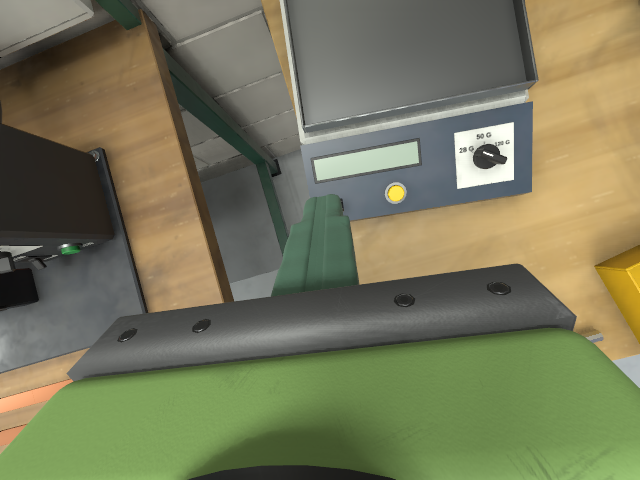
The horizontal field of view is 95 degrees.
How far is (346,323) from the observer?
65 millimetres

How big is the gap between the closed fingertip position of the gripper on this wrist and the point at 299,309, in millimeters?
118

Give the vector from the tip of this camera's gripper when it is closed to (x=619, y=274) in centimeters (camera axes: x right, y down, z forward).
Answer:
(37.8, 6.1, 18.7)

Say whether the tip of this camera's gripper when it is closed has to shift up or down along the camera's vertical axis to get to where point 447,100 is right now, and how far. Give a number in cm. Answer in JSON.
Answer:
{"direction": "up", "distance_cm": 15.1}

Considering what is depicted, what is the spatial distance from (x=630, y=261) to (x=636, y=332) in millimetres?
106

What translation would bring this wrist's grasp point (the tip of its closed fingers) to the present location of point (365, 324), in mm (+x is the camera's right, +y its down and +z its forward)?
(6, 35, -122)

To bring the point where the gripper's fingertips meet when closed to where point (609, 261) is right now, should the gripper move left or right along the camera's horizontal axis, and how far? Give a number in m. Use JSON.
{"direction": "right", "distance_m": 0.390}

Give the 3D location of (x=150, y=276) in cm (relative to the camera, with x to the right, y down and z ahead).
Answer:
(-28.4, 6.1, 48.9)

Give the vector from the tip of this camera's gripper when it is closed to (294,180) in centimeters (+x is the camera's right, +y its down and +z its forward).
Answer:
(-12.2, -26.1, 117.5)

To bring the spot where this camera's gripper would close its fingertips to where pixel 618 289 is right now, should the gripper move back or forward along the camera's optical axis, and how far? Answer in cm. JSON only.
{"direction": "forward", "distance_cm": 20.1}

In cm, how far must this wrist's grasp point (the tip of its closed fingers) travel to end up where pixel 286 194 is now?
120.6

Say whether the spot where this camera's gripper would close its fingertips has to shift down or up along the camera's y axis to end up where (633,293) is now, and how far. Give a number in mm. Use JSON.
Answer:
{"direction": "down", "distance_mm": 84}

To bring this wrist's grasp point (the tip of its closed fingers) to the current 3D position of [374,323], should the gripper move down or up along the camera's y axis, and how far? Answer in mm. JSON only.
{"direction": "down", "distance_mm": 35}

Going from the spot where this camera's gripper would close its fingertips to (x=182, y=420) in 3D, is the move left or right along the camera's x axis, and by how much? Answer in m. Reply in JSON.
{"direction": "left", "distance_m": 0.027}

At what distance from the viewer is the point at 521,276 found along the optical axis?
0.067 meters

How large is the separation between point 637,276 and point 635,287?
6.1cm

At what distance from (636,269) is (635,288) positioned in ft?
0.203

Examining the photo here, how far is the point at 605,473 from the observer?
35 millimetres

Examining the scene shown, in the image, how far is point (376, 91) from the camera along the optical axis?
0.374 meters

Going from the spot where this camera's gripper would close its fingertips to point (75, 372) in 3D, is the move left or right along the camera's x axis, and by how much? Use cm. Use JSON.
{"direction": "left", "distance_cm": 6.0}
